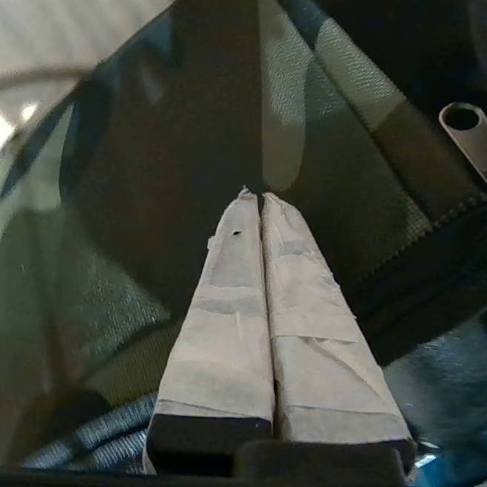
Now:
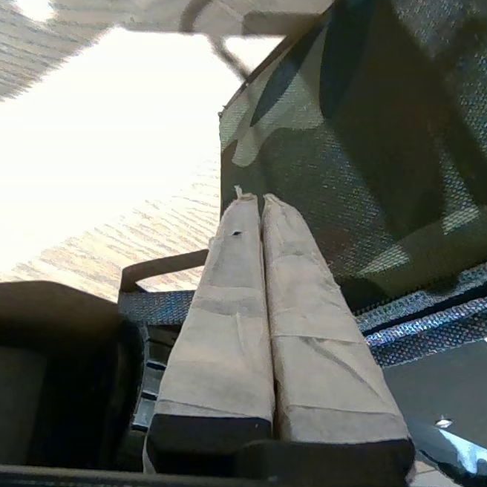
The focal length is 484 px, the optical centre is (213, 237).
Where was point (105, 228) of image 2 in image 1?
out of view
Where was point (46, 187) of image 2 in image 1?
out of view
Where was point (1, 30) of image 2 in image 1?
out of view
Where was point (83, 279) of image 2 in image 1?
out of view
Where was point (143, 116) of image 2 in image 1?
out of view
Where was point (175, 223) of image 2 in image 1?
out of view
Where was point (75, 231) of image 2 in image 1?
out of view
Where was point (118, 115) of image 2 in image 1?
out of view
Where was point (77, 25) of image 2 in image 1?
out of view
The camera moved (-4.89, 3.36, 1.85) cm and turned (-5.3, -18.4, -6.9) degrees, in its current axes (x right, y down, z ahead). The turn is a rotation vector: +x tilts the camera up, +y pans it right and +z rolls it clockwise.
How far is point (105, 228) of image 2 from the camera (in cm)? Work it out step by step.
Same point in image 1: out of view, so can't triangulate
Estimated depth ~ 37.4 cm
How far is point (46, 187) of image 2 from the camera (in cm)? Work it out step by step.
Same point in image 1: out of view, so can't triangulate
Estimated depth ~ 33.8 cm
